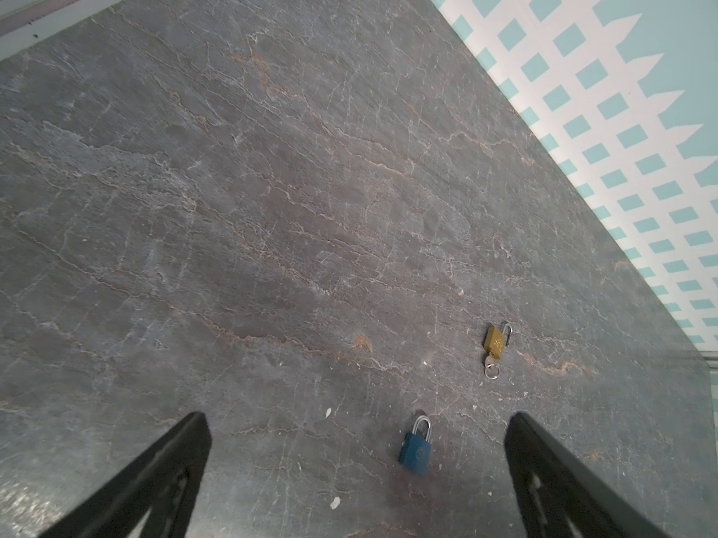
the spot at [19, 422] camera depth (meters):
0.160
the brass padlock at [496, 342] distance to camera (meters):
0.339
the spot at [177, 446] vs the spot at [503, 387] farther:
spot at [503, 387]
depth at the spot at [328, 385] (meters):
0.247
